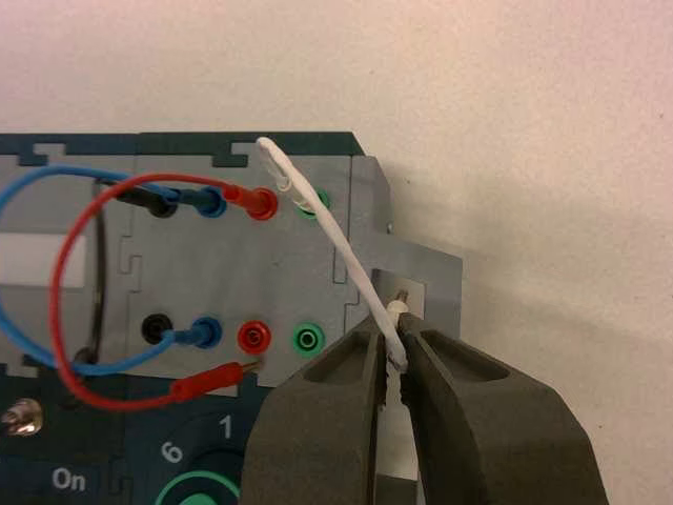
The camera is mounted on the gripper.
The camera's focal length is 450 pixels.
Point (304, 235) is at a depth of 19.2 centimeters.
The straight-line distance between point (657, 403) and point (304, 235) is 21.7 centimeters.
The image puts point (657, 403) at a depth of 23.6 centimeters.
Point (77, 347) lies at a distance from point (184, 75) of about 18.5 centimeters.
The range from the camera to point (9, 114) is 33.0 centimeters.
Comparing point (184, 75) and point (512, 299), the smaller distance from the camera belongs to point (512, 299).
